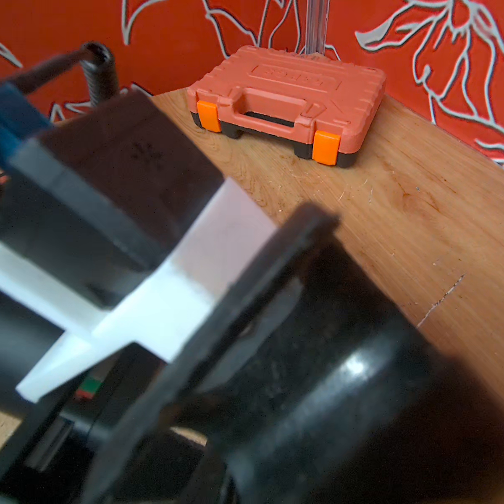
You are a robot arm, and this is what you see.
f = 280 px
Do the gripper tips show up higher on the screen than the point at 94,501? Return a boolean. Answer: true
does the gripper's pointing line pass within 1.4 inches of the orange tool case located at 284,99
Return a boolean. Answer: false
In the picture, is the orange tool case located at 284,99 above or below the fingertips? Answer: above
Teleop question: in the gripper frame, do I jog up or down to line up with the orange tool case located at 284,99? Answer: up
